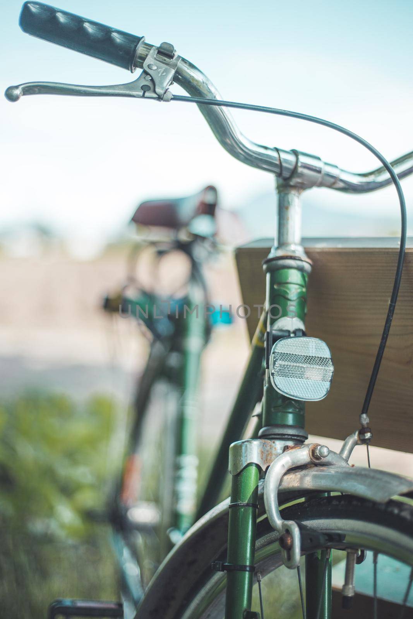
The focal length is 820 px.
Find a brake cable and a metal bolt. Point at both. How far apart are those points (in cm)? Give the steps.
Brake cable: at (403, 223), depth ≈ 66.2 cm
Metal bolt: at (349, 579), depth ≈ 62.7 cm
Gap in the image plane ≈ 27.9 cm
Depth gap = 66.2 − 62.7 = 3.5 cm
Distance = √(gap in the image plane² + depth gap²) = √(27.9² + 3.5²) = 28.1 cm
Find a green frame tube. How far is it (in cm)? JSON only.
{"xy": [236, 418], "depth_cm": 80.0}
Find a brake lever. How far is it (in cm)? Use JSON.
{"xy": [136, 88], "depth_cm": 61.5}
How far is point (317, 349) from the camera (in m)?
0.649
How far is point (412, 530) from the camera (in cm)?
54.9
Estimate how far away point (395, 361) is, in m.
0.735
